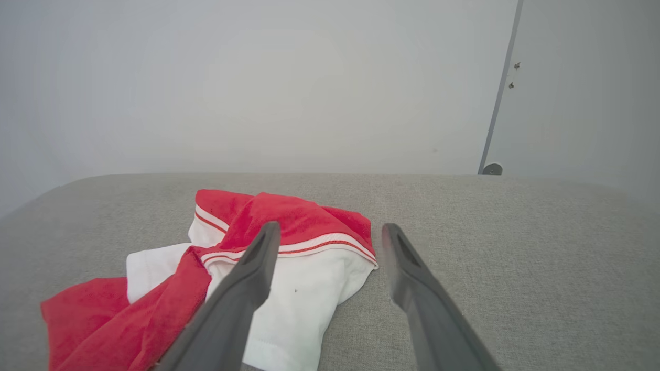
Operator: Measure how far the surface at [229, 256] and the garment @ [286, 264] are from each other. Use m. Tell me briefly.
Robot: Straight line: 0.048 m.
Operator: Measure how far the surface at [519, 26] and the surface at [607, 350] are from each other. Use m. Tell me briefly.
Robot: Straight line: 0.494 m.
Operator: Measure how far the surface at [601, 197] and the surface at [364, 68] are from each other. Use m. Tell me briefly.
Robot: Straight line: 0.420 m.
Operator: Measure how far the surface at [55, 275] and the surface at [618, 116] are from each other. Use m. Tell me briefly.
Robot: Straight line: 0.943 m.
Operator: how far away is the garment @ [286, 264] from the camera in this shot
Use m. Answer in a sentence.
Robot: It's 0.215 m away.
Operator: The surface at [601, 197] further away than the surface at [229, 256]?
Robot: yes
